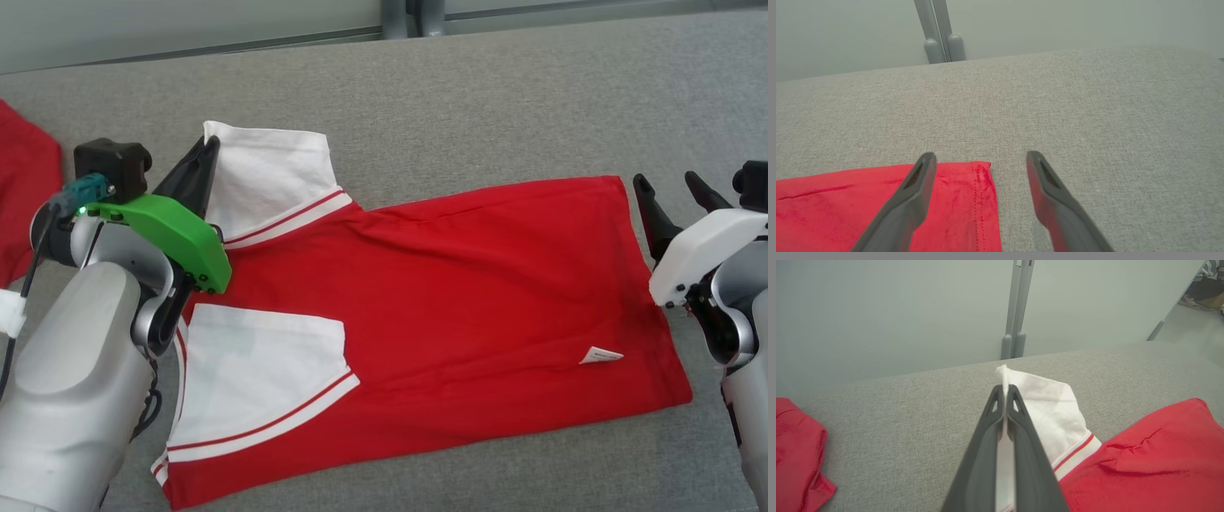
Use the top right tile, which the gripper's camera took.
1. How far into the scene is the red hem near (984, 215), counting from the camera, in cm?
The camera is 16.9 cm from the red hem near (984, 215).
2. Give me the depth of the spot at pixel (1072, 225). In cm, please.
It's about 7.3 cm away.
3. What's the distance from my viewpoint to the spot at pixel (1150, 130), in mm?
Somewhere near 234 mm.
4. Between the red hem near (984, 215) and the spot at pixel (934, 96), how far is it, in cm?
Roughly 15.5 cm in a straight line.
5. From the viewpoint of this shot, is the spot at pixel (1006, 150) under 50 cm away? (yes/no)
Yes.
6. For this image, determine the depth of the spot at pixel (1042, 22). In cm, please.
Close to 54.7 cm.
